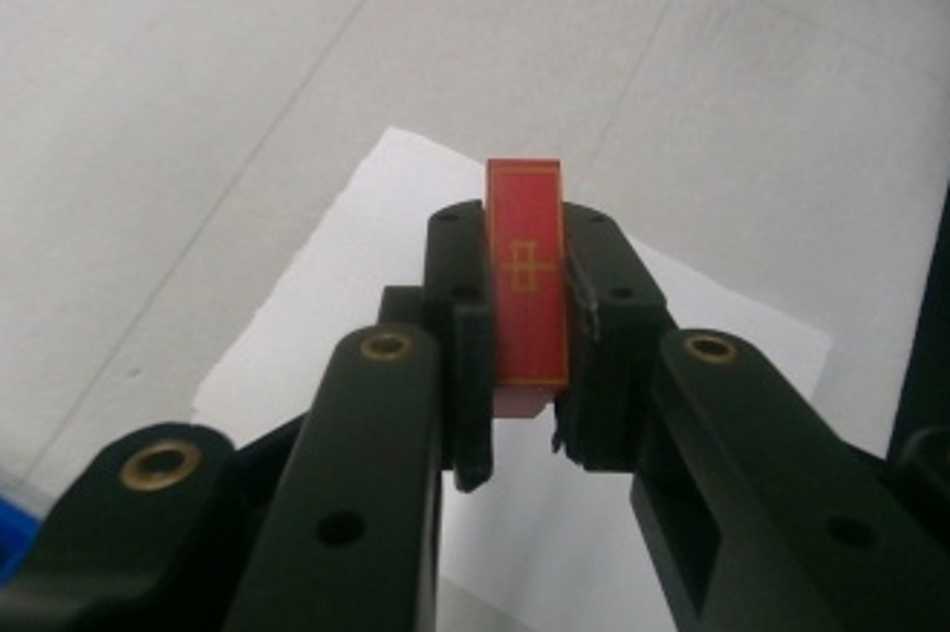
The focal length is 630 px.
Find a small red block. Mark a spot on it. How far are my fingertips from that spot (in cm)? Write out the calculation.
Where the fingertips would meet: pixel (498, 287), depth ≈ 10.8 cm
Small red block: pixel (526, 275), depth ≈ 10.1 cm
Forward = object depth − fingertip depth = 10.1 − 10.8 = -0.7 cm
Right of the fingertips ≈ 0.4 cm
Down from the fingertips ≈ -0.2 cm
Total distance = √(forward² + right² + down²) = √((-0.7)² + 0.4² + (-0.2)²) = 0.8 cm
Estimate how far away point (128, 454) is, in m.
0.064
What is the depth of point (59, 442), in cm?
15.7
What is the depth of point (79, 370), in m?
0.163
